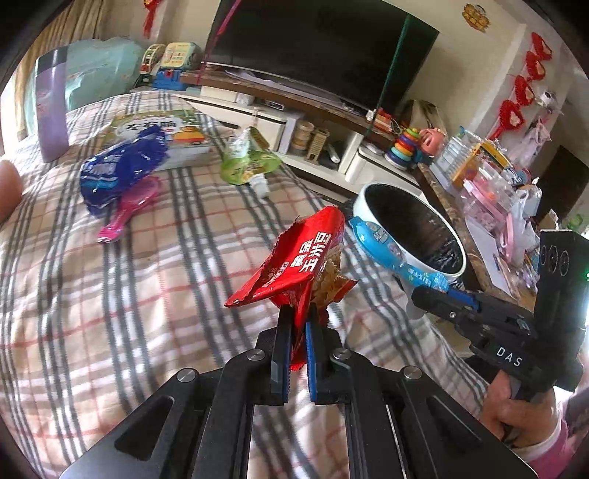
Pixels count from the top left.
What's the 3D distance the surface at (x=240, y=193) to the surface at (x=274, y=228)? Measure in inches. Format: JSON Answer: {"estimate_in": 2.6}
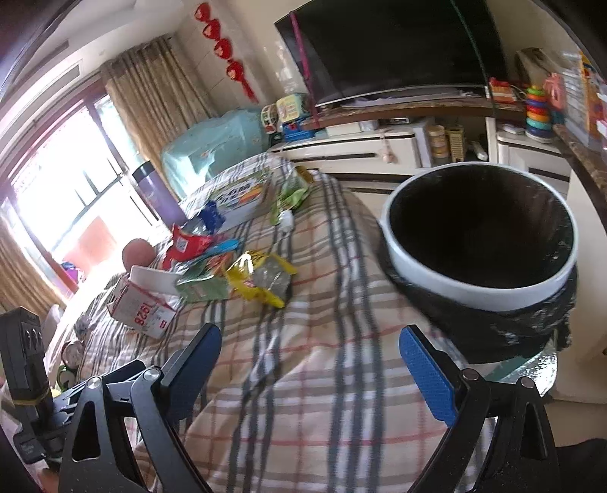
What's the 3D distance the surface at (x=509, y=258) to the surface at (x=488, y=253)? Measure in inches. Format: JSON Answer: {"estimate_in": 1.3}
